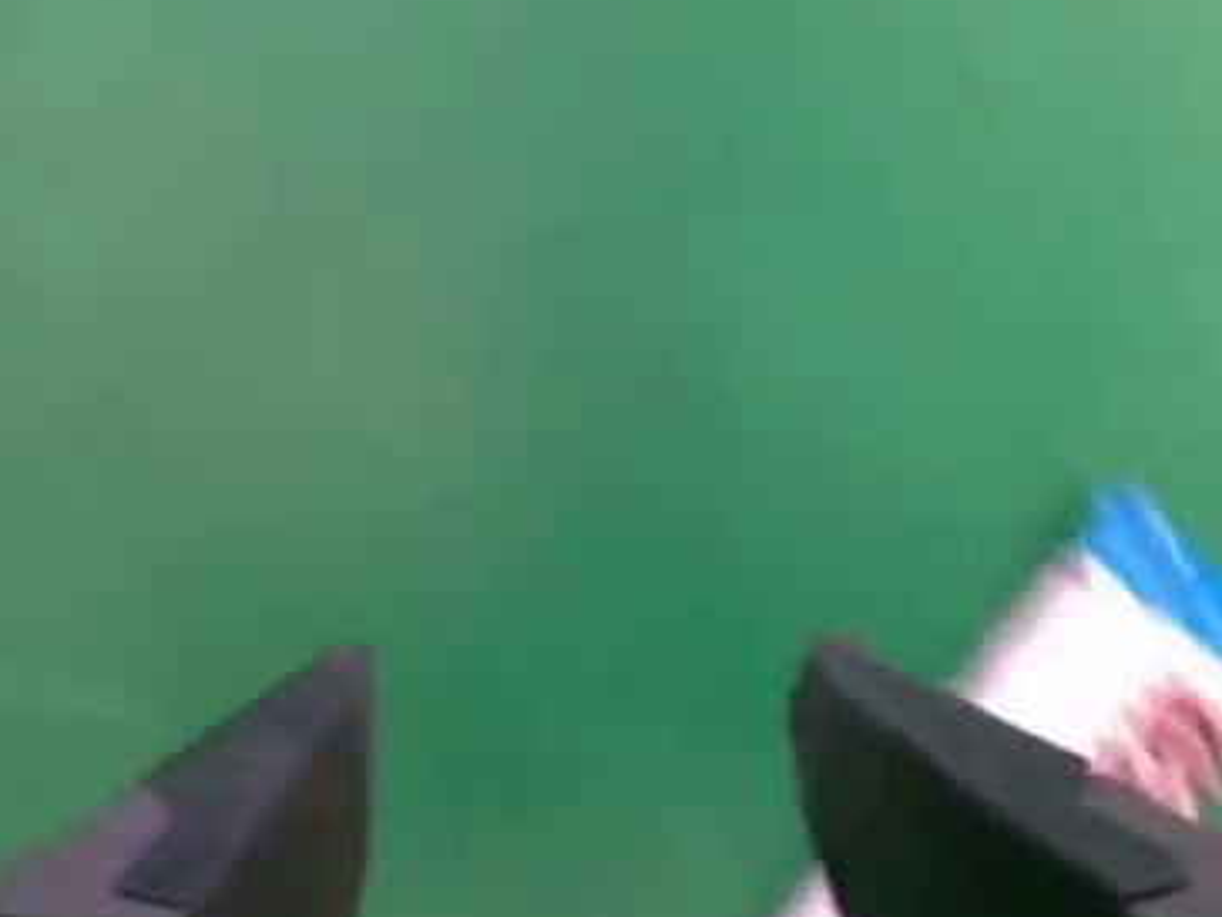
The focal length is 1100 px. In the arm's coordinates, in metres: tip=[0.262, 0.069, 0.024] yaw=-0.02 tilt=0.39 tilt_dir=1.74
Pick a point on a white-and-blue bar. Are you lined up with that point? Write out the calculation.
White-and-blue bar: pixel (1079, 690)
Where the gripper would land: (595, 650)
Error right in the image: about 0.060 m
Error up in the image: about -0.004 m
Image right, in the arm's axes = (cos(yaw), sin(yaw)) = (cos(-0.02), sin(-0.02)) = (1.000, -0.020)
Image up, in the arm's axes = (-sin(yaw), cos(yaw)) = (0.020, 1.000)
Move = error right * image right + error up * image up = 0.060 * (1.000, -0.020) + (-0.004) * (0.020, 1.000) = (0.060, -0.005) m
Target = tip + move = (0.262, 0.069) + (0.060, -0.005) = (0.322, 0.064) m
Length of the move = sqrt(0.060^2 + (-0.005)^2) = 0.060 m
Lined up (within 0.02 m)? 0.060 >= 0.02, so no
